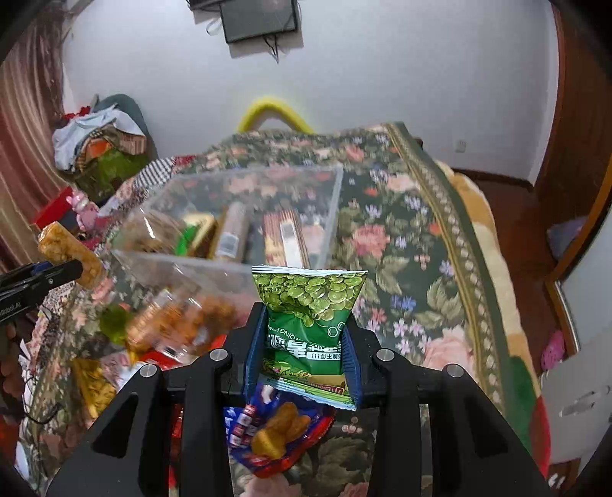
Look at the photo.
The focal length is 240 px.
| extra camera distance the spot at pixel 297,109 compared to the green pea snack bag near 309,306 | 1106 mm |
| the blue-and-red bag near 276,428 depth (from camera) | 116 mm |
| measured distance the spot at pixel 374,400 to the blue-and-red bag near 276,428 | 90 mm |
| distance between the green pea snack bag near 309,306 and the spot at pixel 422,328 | 139 mm |
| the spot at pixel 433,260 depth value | 228 mm |
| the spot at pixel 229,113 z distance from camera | 1231 mm |
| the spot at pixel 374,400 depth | 61 mm |
